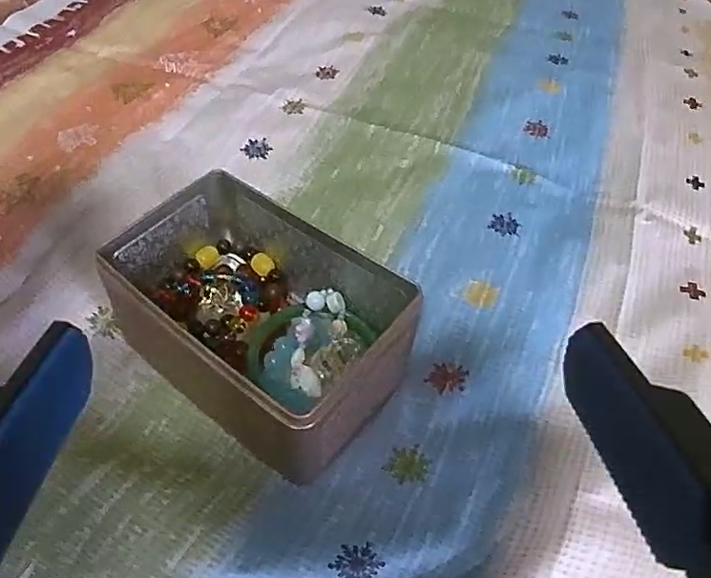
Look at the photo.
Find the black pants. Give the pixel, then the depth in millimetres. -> I don't see the black pants anywhere in the frame.
Report the depth value at the open metal tin at (188, 347). In millimetres, please. -> Approximately 251 mm.
